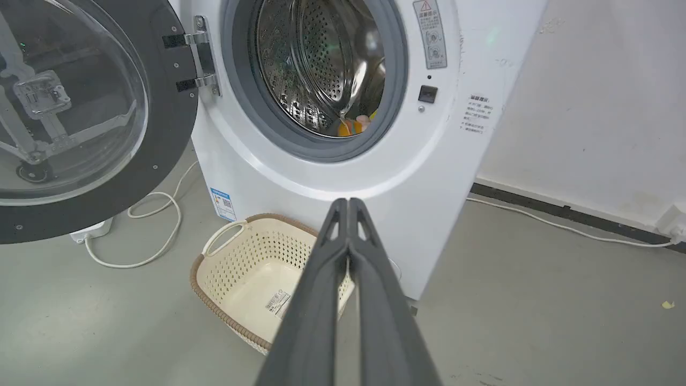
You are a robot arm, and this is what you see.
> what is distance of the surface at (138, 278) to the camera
Estimated at 64.1 centimeters.
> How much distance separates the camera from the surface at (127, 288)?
Around 62.0 centimeters.
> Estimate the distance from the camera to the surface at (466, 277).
68.8 centimeters or so.
